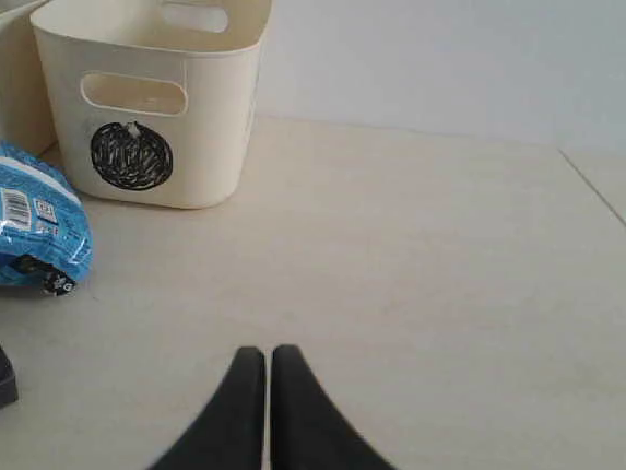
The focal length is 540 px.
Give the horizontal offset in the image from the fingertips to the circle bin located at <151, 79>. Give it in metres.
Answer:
Should be 0.09 m to the left.
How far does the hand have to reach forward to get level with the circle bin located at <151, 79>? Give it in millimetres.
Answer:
313 mm along the approach axis.
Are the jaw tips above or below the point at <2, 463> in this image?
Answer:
In the image, the jaw tips are above the point at <2, 463>.
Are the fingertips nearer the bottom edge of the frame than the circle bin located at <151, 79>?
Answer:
Yes.
